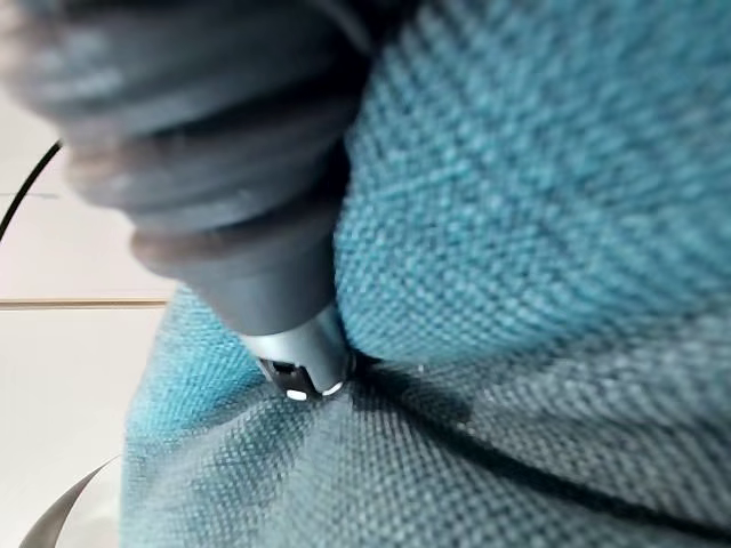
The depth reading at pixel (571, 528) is 0.050 m.
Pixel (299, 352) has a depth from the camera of 0.080 m.
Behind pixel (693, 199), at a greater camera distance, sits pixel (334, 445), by 0.036 m.
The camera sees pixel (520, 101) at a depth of 0.047 m.
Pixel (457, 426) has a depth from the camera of 0.069 m.
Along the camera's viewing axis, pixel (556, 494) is 0.054 m out.
